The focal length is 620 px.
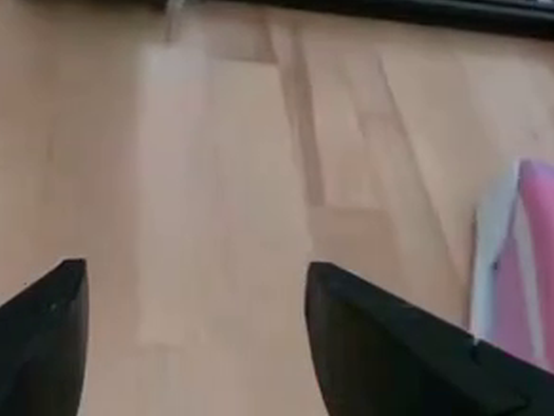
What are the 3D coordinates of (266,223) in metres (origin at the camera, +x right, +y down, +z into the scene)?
(-0.007, 0.008, 0.338)

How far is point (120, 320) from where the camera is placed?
0.919 feet

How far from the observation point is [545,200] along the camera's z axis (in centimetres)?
33.4

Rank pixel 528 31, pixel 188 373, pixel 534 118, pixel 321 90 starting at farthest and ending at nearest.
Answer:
1. pixel 528 31
2. pixel 534 118
3. pixel 321 90
4. pixel 188 373

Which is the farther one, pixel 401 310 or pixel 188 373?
pixel 188 373

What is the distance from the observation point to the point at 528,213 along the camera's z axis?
335 mm

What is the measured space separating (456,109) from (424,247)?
121mm

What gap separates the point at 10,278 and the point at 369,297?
0.23 meters

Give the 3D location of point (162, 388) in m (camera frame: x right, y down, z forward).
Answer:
(-0.051, 0.080, 0.271)

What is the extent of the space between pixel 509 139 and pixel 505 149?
1.0 centimetres

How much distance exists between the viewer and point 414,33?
47.3 cm

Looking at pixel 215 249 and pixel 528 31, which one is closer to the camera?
pixel 215 249

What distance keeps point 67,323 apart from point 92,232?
227mm

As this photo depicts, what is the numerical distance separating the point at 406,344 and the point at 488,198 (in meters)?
0.33

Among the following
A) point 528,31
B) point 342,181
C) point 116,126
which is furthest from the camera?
point 528,31

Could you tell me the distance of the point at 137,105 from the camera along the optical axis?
1.156 feet

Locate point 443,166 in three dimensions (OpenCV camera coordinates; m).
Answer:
(0.099, -0.026, 0.405)

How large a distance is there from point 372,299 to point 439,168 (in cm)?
32.3

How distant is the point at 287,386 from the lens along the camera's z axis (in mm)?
293

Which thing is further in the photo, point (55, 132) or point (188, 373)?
point (55, 132)

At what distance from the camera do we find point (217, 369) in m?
0.28

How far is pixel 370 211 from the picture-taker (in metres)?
0.37

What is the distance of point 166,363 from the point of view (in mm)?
277
